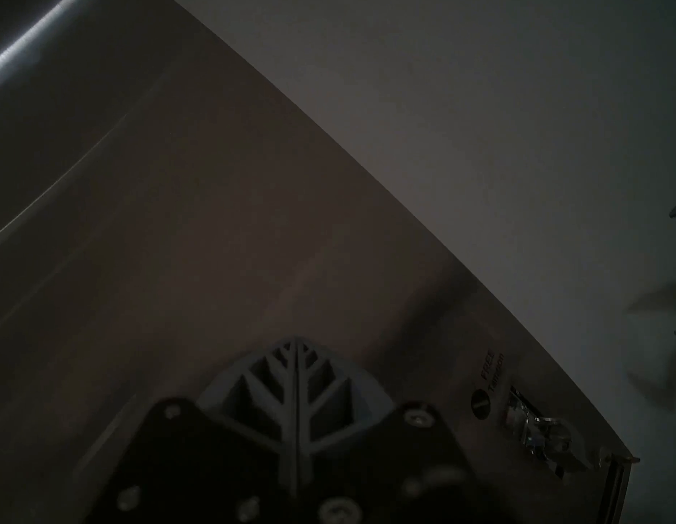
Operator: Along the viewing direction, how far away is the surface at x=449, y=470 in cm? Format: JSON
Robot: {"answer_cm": 6.6}
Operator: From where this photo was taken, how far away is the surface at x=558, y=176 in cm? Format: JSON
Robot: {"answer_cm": 43.1}
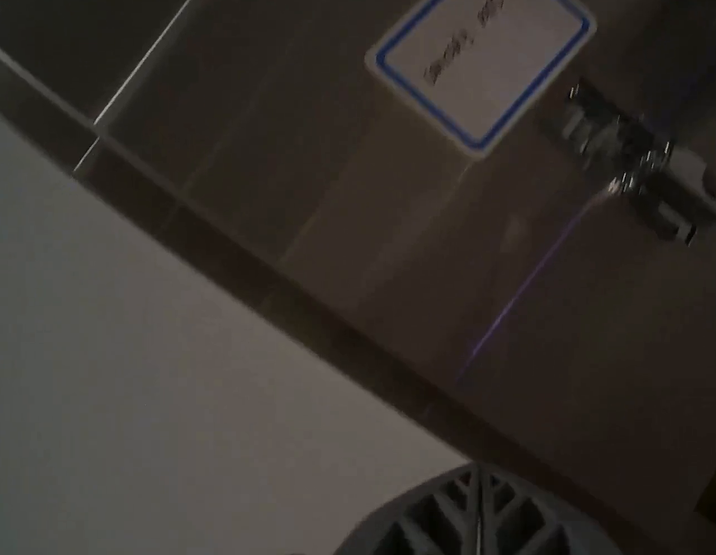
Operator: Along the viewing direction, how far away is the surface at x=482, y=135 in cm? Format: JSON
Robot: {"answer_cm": 21.1}
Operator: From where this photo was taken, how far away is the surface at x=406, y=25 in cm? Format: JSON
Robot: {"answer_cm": 21.2}
